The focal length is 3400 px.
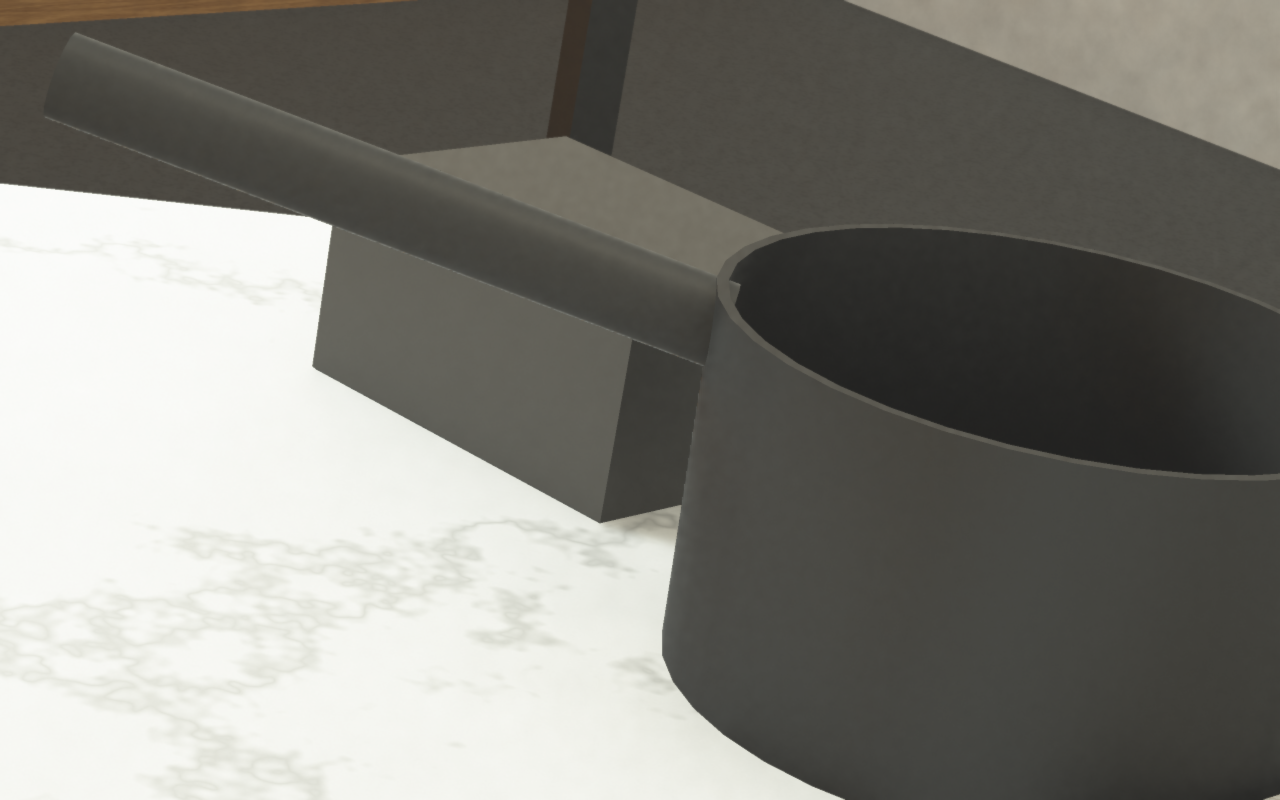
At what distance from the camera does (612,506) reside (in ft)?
3.017

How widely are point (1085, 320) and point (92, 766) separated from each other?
306 mm

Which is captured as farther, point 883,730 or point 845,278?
point 845,278

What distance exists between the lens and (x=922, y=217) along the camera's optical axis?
3559mm

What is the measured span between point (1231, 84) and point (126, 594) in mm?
3334

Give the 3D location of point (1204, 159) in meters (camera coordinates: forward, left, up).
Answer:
(3.982, -0.660, 0.281)

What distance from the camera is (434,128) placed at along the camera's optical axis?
11.703 ft

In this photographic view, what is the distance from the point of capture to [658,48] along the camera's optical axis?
404.4cm

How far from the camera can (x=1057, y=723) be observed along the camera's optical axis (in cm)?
76.8

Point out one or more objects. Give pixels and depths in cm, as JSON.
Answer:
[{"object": "pot", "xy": [865, 518], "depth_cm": 76.5}]

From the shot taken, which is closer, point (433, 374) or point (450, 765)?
point (450, 765)

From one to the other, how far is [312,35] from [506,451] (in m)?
2.946

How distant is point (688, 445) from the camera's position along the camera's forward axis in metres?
0.934

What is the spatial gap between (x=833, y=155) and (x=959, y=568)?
117.66 inches

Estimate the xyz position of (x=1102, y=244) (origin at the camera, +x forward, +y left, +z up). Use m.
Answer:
(3.576, -0.486, 0.163)

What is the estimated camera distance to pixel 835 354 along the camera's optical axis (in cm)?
89.6

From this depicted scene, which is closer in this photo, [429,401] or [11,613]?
[11,613]

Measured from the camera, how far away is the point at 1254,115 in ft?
13.164
